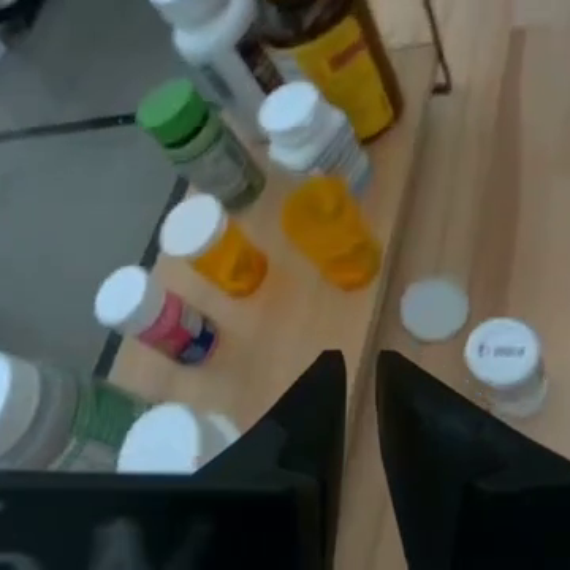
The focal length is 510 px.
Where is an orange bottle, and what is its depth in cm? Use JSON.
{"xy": [325, 227], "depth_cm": 28.4}
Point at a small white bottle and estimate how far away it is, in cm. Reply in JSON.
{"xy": [314, 148], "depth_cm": 30.8}
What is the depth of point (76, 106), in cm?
257.0
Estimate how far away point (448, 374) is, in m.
0.323
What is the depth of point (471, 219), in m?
0.366
